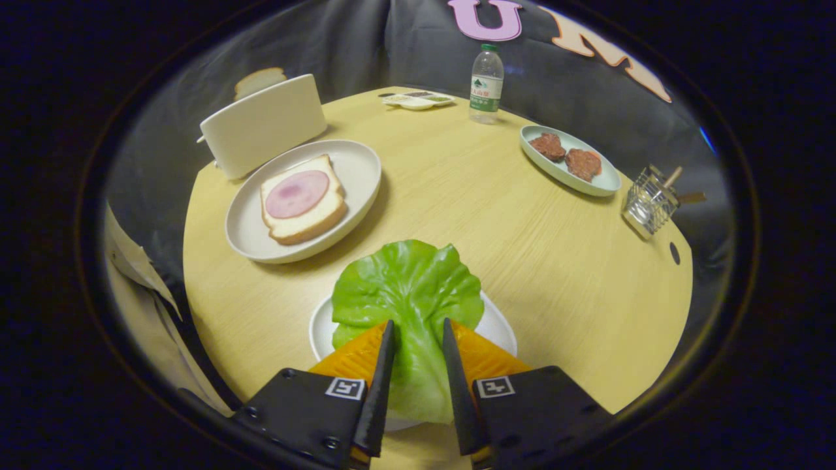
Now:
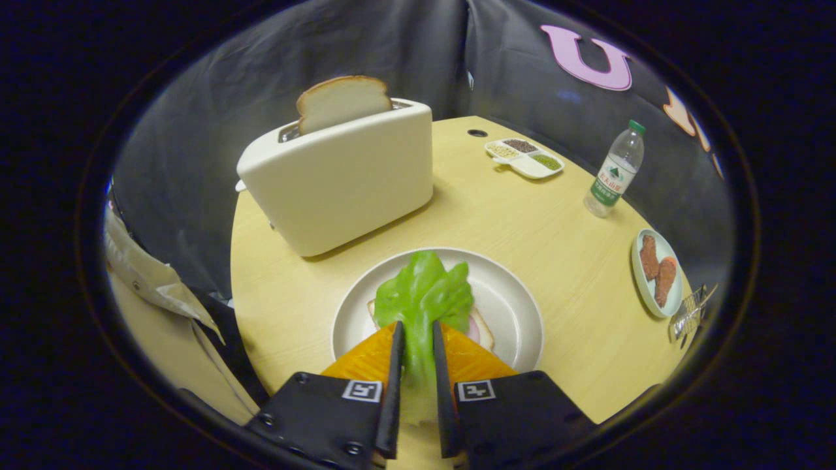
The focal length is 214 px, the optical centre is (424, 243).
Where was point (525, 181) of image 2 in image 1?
[412, 112]
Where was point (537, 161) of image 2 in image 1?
[427, 99]
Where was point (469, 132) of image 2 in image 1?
[379, 95]
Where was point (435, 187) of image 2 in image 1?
[335, 128]
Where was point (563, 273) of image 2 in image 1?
[428, 154]
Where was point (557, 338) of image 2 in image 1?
[418, 194]
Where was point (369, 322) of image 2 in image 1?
[263, 198]
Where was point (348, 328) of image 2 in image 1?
[249, 204]
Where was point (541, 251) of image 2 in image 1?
[408, 144]
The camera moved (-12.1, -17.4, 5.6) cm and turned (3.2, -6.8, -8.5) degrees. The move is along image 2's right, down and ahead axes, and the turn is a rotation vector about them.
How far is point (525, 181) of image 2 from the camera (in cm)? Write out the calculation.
In image 1: (412, 112)
Lens distortion: too large to triangulate
Depth by eye ≈ 35.2 cm
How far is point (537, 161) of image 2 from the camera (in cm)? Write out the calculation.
In image 1: (427, 99)
Lens distortion: too large to triangulate
Depth by eye ≈ 37.7 cm
